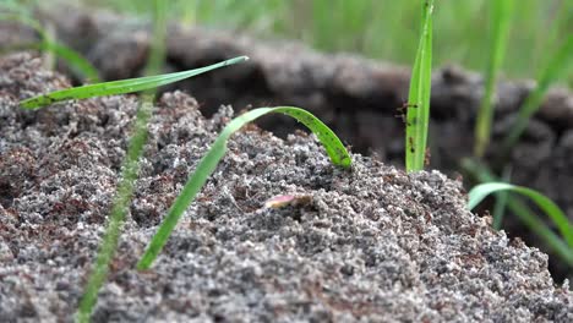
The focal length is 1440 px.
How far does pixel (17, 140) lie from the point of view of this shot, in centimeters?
54.3 centimeters
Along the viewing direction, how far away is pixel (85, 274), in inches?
16.9 inches
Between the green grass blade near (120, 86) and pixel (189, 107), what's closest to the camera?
the green grass blade near (120, 86)
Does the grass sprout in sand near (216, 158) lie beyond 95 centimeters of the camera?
no
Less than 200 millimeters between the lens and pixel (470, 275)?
no
